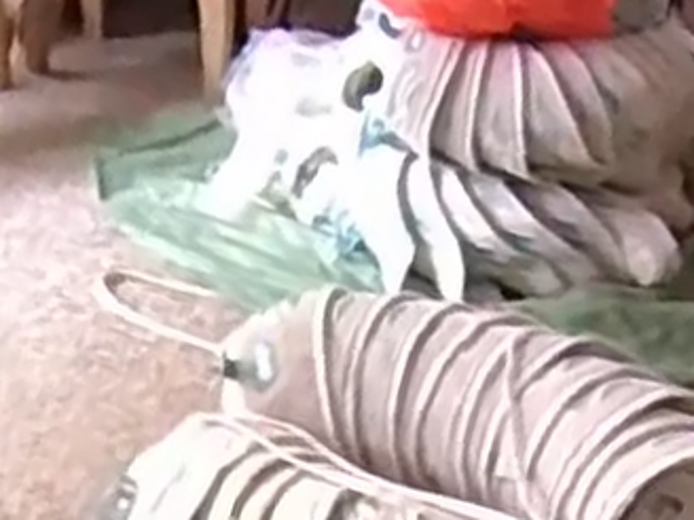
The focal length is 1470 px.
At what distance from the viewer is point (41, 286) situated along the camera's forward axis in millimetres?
1605

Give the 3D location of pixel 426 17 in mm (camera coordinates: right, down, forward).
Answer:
(80, -243, 1486)

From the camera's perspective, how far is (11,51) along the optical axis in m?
2.10

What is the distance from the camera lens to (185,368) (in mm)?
1483

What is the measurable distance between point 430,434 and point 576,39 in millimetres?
623

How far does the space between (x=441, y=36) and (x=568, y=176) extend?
0.736 ft

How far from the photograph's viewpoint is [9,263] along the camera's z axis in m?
1.65

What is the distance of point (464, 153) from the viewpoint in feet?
4.98

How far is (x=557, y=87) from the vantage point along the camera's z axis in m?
1.51

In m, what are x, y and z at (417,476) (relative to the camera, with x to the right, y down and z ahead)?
(0.050, 0.153, 1.035)

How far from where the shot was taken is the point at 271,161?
176.8 centimetres

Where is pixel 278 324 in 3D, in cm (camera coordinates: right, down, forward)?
(-4.9, 4.7, 106.1)

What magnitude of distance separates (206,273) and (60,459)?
360 mm

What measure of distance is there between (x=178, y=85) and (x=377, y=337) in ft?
4.22

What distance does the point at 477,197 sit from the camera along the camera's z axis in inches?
62.40

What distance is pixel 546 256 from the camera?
1.61 meters

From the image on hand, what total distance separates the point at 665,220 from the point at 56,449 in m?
0.74

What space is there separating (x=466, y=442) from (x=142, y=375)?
530mm
